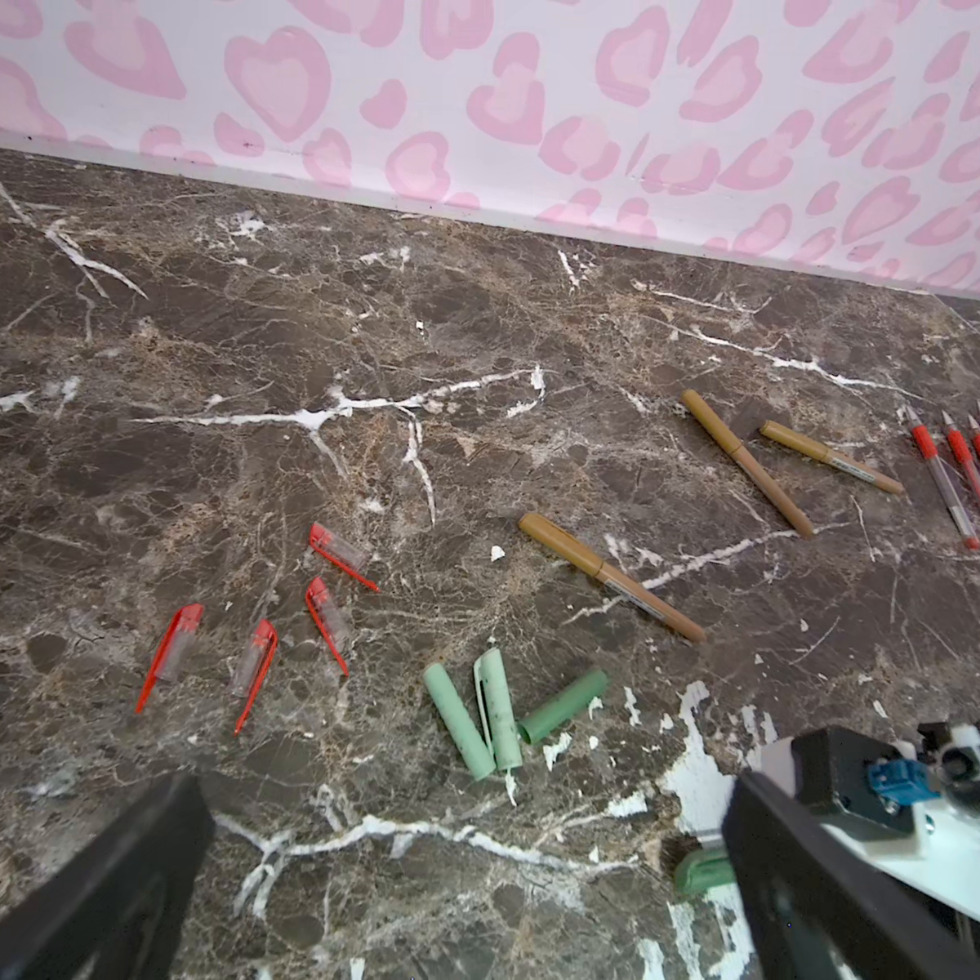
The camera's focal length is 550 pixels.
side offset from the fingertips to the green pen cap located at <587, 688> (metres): 0.074 right
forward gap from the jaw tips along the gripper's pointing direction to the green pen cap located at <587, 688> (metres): 0.164
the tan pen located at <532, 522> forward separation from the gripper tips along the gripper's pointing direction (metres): 0.245
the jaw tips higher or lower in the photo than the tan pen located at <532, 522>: lower
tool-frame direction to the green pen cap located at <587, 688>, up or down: down
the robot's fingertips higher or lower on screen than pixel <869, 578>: lower
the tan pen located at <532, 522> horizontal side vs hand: right
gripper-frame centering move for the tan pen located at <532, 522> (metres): 0.050 right, 0.088 down
